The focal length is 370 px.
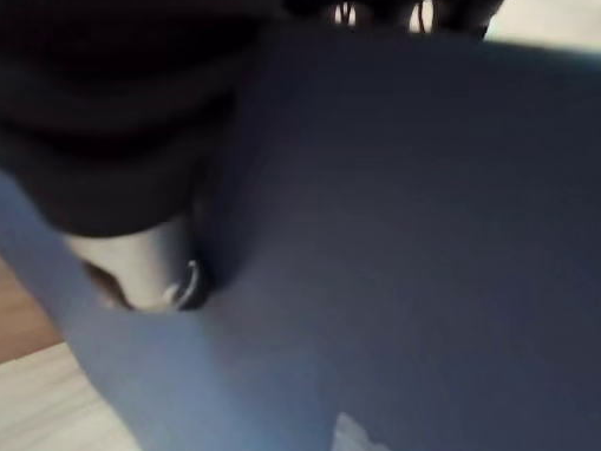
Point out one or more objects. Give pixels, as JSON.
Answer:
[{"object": "folder", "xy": [436, 227]}]

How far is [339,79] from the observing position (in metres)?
0.056

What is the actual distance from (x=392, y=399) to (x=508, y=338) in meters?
0.026

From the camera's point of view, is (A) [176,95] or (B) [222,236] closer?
(A) [176,95]

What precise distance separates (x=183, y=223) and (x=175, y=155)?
1.8 centimetres

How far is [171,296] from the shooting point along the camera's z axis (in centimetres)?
8.9

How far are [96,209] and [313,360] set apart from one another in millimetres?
52

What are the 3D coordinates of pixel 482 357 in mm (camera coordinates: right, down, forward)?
(27, 20, 56)

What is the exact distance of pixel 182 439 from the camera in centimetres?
13.3

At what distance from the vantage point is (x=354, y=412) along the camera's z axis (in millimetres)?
77

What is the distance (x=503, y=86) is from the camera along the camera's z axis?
0.045 m

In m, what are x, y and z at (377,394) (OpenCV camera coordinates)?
(0.014, 0.032, 0.071)

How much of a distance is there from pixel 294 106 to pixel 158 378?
10.9 centimetres

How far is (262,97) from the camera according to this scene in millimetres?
65

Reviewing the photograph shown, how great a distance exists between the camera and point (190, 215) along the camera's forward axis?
3.22 inches

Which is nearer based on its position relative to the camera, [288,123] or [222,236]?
[288,123]

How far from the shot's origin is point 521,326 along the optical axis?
0.052m

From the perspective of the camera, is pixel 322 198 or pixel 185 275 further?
pixel 185 275
